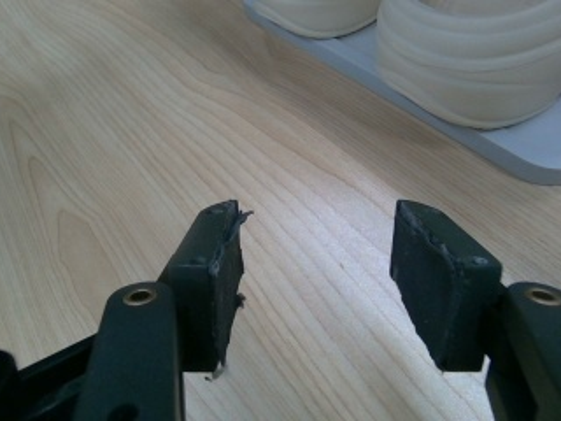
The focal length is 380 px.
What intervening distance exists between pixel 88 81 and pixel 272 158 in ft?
0.554

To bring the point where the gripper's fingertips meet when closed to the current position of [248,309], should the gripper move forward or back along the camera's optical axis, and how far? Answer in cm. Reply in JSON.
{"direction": "forward", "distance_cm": 5.8}

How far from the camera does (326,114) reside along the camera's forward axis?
21.1 centimetres

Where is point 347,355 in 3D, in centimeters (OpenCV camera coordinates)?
(2.7, 5.8, 15.1)

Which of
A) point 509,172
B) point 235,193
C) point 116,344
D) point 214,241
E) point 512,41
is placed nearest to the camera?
point 116,344

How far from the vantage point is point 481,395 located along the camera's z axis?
0.134 metres

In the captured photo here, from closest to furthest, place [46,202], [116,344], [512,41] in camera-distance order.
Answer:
[116,344] → [512,41] → [46,202]

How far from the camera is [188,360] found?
0.077m

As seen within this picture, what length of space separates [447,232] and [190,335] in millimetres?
58

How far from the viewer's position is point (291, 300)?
0.168 metres

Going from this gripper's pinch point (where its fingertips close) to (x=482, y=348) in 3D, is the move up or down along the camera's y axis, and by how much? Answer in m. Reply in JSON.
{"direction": "down", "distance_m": 0.021}

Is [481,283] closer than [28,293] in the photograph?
Yes

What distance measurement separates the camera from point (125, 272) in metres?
0.195

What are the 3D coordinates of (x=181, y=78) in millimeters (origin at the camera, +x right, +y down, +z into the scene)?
(-66, -89, 257)

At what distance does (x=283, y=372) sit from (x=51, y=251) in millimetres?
148

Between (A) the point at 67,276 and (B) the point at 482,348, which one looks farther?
(A) the point at 67,276

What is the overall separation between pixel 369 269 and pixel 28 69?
0.313 m

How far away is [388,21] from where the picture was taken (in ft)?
0.517

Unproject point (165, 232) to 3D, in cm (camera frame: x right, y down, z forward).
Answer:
(-6.0, 1.1, 20.1)

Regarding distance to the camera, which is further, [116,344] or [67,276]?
[67,276]

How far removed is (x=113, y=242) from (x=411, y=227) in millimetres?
169

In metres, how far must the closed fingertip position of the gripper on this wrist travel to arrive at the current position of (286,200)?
0.081

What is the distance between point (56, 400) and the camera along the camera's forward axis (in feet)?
0.200

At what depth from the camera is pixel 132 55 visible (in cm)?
28.2

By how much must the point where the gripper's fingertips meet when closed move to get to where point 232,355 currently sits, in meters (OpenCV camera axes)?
(-0.031, 0.055, 0.050)

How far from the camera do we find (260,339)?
6.41 inches

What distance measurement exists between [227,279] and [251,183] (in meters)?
0.123
